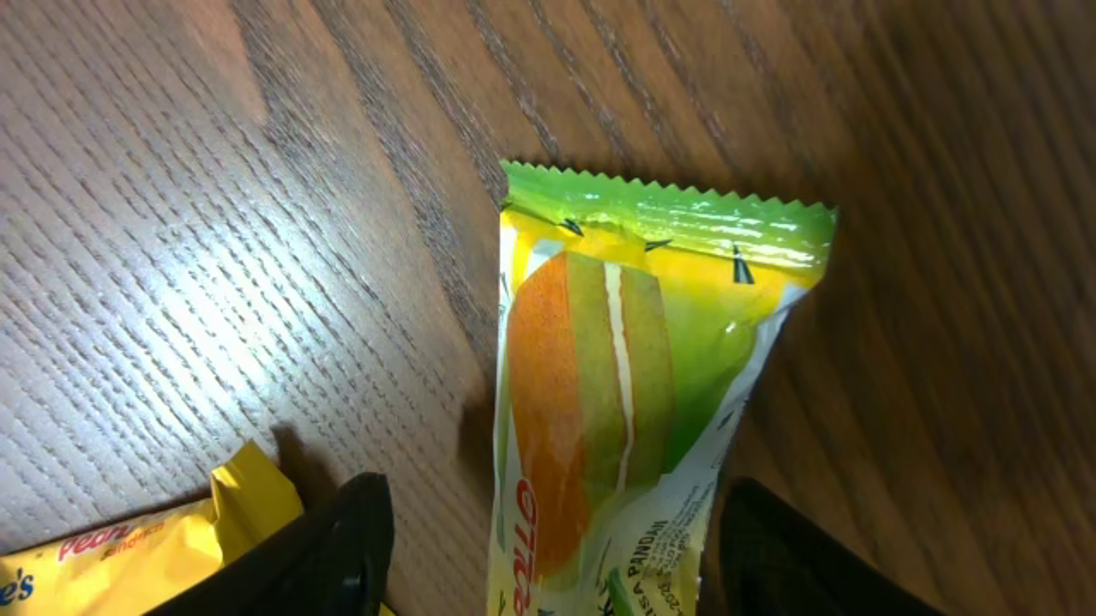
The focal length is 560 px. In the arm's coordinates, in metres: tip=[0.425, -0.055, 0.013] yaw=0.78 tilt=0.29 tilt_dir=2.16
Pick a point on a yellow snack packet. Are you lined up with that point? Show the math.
Yellow snack packet: pixel (120, 567)
Where the gripper would land: (547, 505)
Gap right in the picture ~ -0.080 m
Gap up in the picture ~ -0.017 m
Picture right, in the arm's axes = (cos(yaw), sin(yaw)) = (cos(0.78), sin(0.78)) = (0.711, 0.703)
Picture up, in the arm's axes = (-sin(yaw), cos(yaw)) = (-0.703, 0.711)
Move = gap right * picture right + gap up * picture up = -0.080 * (0.711, 0.703) + (-0.017) * (-0.703, 0.711) = (-0.045, -0.068) m
New position = tip + move = (0.425, -0.055) + (-0.045, -0.068) = (0.380, -0.123) m
Distance to move = sqrt((-0.045)**2 + (-0.068)**2) = 0.082 m
Lined up (within 0.02 m)? 0.082 >= 0.02, so no
